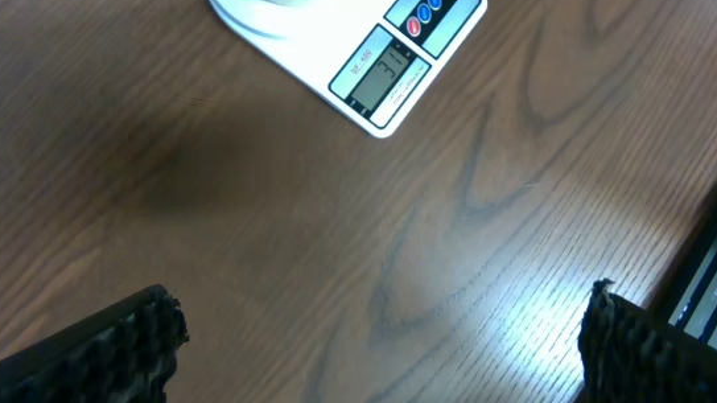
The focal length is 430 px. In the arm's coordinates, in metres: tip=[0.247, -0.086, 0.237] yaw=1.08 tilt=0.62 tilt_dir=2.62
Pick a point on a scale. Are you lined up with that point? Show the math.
Scale: pixel (365, 41)
Where the gripper would land if lowered straight down: (377, 260)
Offset right in the image ~ -0.012 m
Offset up in the image ~ 0.173 m
Image right, in the arm's axes = (cos(yaw), sin(yaw)) = (cos(1.08), sin(1.08)) = (0.471, 0.882)
Image up, in the arm's axes = (-sin(yaw), cos(yaw)) = (-0.882, 0.471)
Move = offset right * image right + offset up * image up = -0.012 * (0.471, 0.882) + 0.173 * (-0.882, 0.471) = (-0.158, 0.071) m
Goal = tip + move = (0.247, -0.086) + (-0.158, 0.071) = (0.089, -0.015) m
Distance to move = sqrt((-0.158)**2 + 0.071**2) = 0.173 m
Lined up (within 0.02 m)? 0.173 >= 0.02, so no
